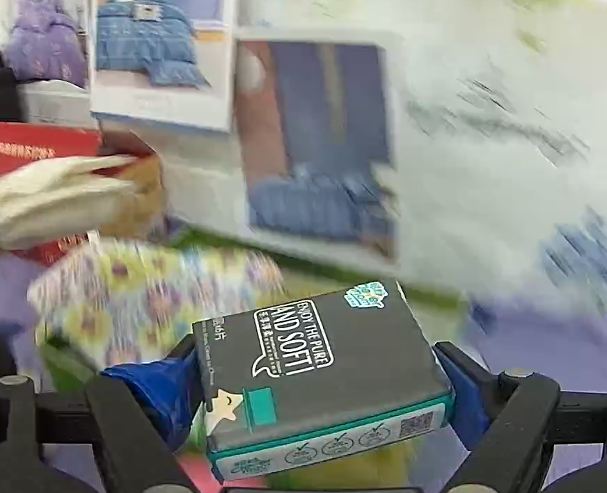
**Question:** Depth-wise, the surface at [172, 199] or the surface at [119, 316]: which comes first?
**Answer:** The surface at [119, 316]

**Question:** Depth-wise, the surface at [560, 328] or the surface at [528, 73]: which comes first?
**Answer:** The surface at [528, 73]

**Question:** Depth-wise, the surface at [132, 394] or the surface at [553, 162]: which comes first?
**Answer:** The surface at [132, 394]

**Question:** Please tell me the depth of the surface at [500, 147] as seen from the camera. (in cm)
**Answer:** Around 41.5 cm

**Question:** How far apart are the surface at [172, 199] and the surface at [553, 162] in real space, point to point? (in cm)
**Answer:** Around 42.2 cm

